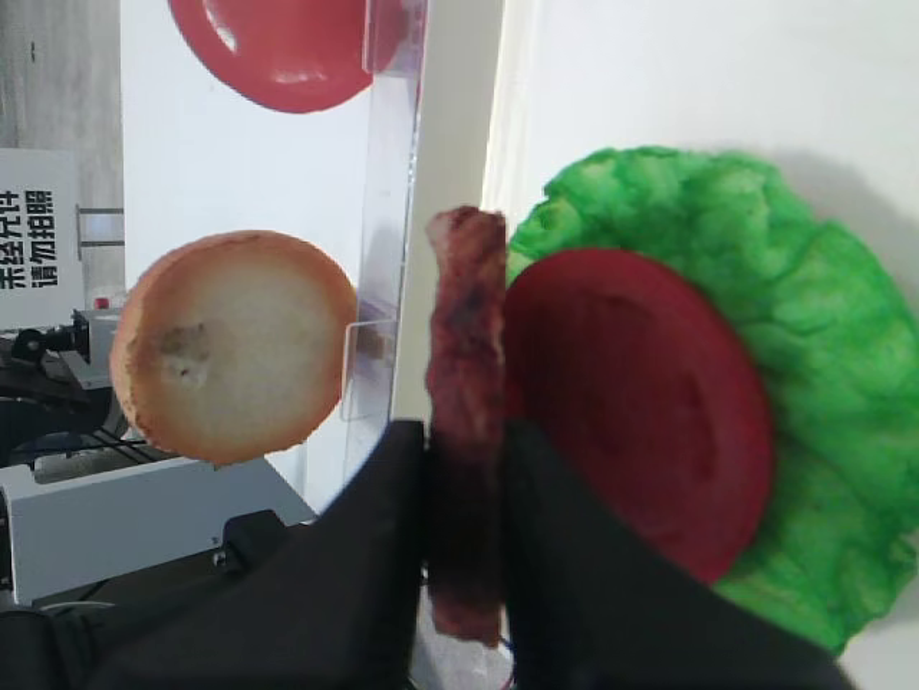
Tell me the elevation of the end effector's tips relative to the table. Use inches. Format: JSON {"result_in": 3.3}
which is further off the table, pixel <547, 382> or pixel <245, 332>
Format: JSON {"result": "pixel <245, 332>"}
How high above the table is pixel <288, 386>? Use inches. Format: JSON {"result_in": 1.5}
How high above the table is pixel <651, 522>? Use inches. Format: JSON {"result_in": 1.4}
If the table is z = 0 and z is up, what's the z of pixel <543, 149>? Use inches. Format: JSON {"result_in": 0.0}
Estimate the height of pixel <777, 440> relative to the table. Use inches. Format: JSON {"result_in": 1.0}
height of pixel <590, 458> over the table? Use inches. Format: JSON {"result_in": 1.4}
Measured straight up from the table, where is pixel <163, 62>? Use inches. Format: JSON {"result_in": 0.0}
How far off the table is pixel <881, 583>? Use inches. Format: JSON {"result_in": 1.0}
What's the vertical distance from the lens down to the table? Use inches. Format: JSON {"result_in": 6.3}
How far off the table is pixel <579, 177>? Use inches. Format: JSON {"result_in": 1.0}
